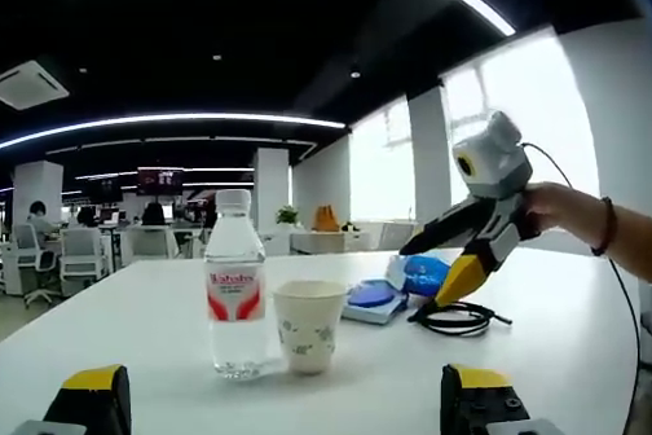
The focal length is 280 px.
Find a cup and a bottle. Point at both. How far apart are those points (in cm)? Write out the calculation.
Cup: at (309, 304), depth ≈ 23.9 cm
Bottle: at (234, 255), depth ≈ 22.7 cm
Offset in the image plane ≈ 7.7 cm
Depth offset = 23.9 - 22.7 = 1.2 cm
Total distance = √(offset in the image plane² + depth offset²) = √(7.7² + 1.2²) = 7.8 cm
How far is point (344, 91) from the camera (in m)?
3.523
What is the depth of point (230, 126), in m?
4.815
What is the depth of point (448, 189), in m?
2.659
